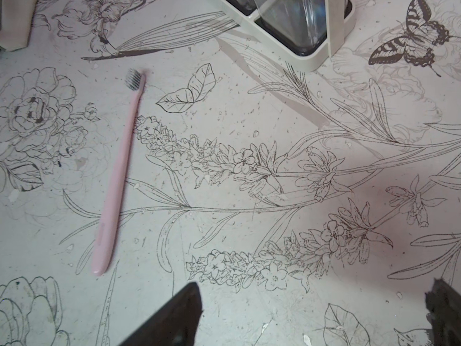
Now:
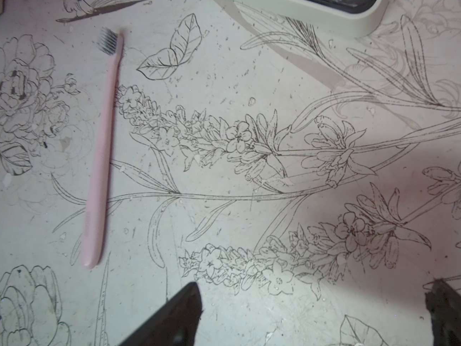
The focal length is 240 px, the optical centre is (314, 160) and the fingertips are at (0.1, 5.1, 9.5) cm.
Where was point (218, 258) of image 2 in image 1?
[222, 262]
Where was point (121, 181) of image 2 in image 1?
[135, 197]
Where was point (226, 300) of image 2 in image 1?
[228, 297]
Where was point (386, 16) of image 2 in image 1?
[359, 78]
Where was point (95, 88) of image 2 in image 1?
[114, 117]
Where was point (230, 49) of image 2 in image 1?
[239, 93]
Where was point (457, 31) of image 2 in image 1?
[407, 92]
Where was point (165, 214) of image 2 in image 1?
[175, 225]
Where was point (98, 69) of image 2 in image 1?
[119, 101]
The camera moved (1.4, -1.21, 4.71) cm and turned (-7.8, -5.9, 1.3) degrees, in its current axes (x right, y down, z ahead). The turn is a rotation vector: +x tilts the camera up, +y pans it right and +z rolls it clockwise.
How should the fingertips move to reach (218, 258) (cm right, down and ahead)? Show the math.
Same point in image 1: (222, 262)
Lens distortion: small
Corrected for the turn = (222, 262) rotated by (7.8, 5.9, -1.3) degrees = (255, 224)
Parallax in x = 255 − 218 = 37 px
Pixels from centre = 255 − 314 = -59 px
Depth = (focal length × move right − pixels from centre × move ahead) / parallax = (240 × 1.4 − (-59) × 4.71) / 37 = (336 − (-277.89)) / 37 = 613.89 / 37 = 16.6 cm
Right of the camera ≈ -6.6 cm
Down from the camera ≈ 6.4 cm
From the fingertips = (right, down, depth) − fingertips = (-6.6, 6.4, 16.6) − (0.1, 5.1, 9.5) = (-6.7, 1.3, 7.1) cm
Between the fingers? no
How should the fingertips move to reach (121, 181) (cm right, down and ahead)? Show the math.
Same point in image 1: (135, 197)
Lens distortion: small
Corrected for the turn = (135, 197) rotated by (7.8, 5.9, -1.3) degrees = (173, 166)
Parallax in x = 173 − 121 = 52 px
Pixels from centre = 173 − 314 = -141 px
Depth = (focal length × move right − pixels from centre × move ahead) / parallax = (240 × 1.4 − (-141) × 4.71) / 52 = (336 − (-664.11)) / 52 = 1000.11 / 52 = 19.2 cm
Right of the camera = (x − centre x) × depth / focal length = (121 − 314) × 19.2 / 240 = -15.4 cm
Down from the camera = (y − centre y) × depth / focal length = (181 − 160) × 19.2 / 240 = 1.7 cm
From the fingertips = (right, down, depth) − fingertips = (-15.4, 1.7, 19.2) − (0.1, 5.1, 9.5) = (-15.5, -3.4, 9.7) cm
Between the fingers? no
